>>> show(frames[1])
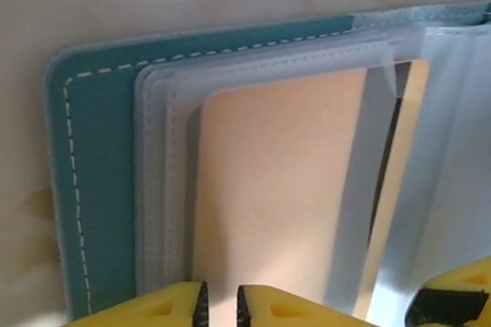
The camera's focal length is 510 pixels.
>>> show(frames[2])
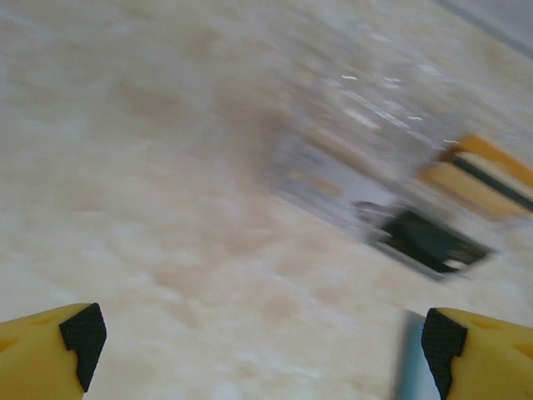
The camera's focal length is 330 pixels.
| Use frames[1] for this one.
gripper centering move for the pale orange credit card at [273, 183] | right: 1.0 cm, then up: 1.8 cm |
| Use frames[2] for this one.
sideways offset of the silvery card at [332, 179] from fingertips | right: 5.3 cm |
